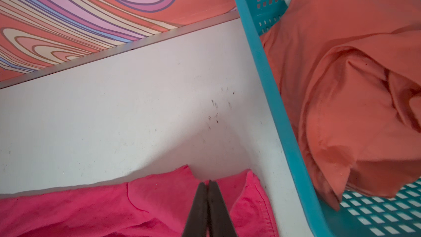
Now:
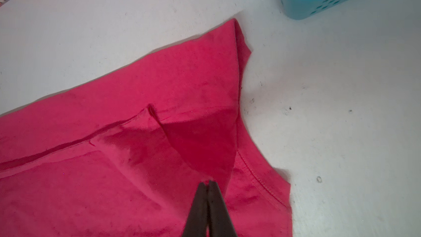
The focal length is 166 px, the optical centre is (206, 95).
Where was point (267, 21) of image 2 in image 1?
[287, 177]
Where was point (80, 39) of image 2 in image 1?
[105, 141]
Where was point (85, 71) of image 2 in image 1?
[105, 177]
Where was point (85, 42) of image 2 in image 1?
[109, 146]
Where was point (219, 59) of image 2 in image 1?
[243, 205]
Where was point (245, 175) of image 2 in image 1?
out of view
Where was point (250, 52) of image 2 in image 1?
[272, 204]
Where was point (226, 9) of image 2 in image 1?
[250, 154]
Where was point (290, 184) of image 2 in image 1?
out of view
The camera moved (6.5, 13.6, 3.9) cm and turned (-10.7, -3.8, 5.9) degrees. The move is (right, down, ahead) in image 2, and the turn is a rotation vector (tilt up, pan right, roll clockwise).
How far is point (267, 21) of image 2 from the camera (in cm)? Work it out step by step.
Same point in image 1: (287, 177)
Lens distortion: small, but non-square pixels can throw off triangulation
Depth ≈ 20.4 cm
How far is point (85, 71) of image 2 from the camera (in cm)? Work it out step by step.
Same point in image 1: (105, 177)
Lens distortion: small, but non-square pixels can throw off triangulation
Depth ≈ 29.6 cm
